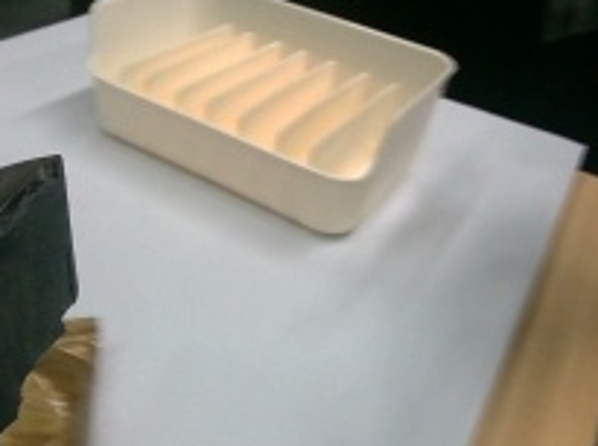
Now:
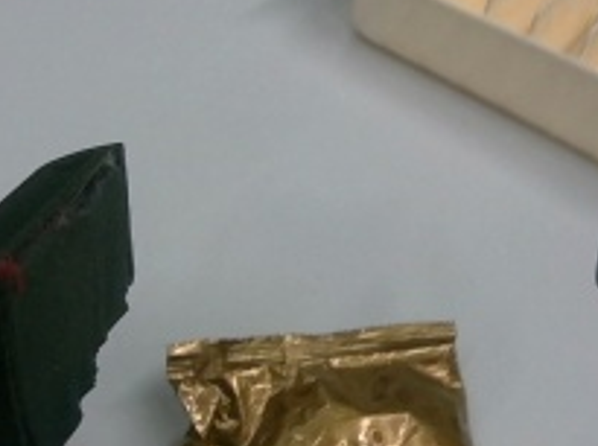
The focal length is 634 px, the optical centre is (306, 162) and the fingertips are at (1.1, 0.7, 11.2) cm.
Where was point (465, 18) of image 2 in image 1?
[164, 111]
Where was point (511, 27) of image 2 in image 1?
[195, 115]
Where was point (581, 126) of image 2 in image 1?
[251, 184]
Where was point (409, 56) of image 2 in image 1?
[139, 144]
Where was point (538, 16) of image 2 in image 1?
[211, 105]
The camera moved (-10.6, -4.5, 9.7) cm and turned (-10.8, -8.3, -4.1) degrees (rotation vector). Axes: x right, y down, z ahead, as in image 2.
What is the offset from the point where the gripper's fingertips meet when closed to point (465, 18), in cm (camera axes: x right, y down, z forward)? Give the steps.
In image 1: (164, 111)
Lens distortion: small
Without the rotation = (164, 111) rotated by (10.8, 8.3, 4.1) degrees = (263, -17)
Shift in x = 263 - 465 = -202 px
Pixels from centre = 263 - 306 = -43 px
Depth = (focal length · move right - pixels from centre · move ahead) / shift = (634 · (-10.6) - (-43) · 9.7) / (-202) = (-6720.4 - (-417.1)) / (-202) = -6303.3 / (-202) = 31.2 cm
Right of the camera = (x - centre x) · depth / focal length = (465 - 306) · 31.2 / 634 = 7.8 cm
Down from the camera = (y - centre y) · depth / focal length = (18 - 162) · 31.2 / 634 = -7.1 cm
From the fingertips = (right, down, depth) - fingertips = (7.8, -7.1, 31.2) - (1.1, 0.7, 11.2) = (6.7, -7.8, 20.0) cm
Between the fingers? no
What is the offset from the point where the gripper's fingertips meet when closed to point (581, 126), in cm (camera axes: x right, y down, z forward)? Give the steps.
In image 1: (251, 184)
Lens distortion: small
Without the rotation = (251, 184) rotated by (10.8, 8.3, 4.1) degrees = (346, 63)
Shift in x = 346 - 581 = -235 px
Pixels from centre = 346 - 306 = 40 px
Depth = (focal length · move right - pixels from centre · move ahead) / shift = (634 · (-10.6) - 40 · 9.7) / (-235) = (-6720.4 - 388) / (-235) = -7108.4 / (-235) = 30.2 cm
Right of the camera ≈ 13.3 cm
Down from the camera ≈ -1.7 cm
From the fingertips = (right, down, depth) - fingertips = (13.3, -1.7, 30.2) - (1.1, 0.7, 11.2) = (12.2, -2.4, 19.0) cm
Between the fingers? no
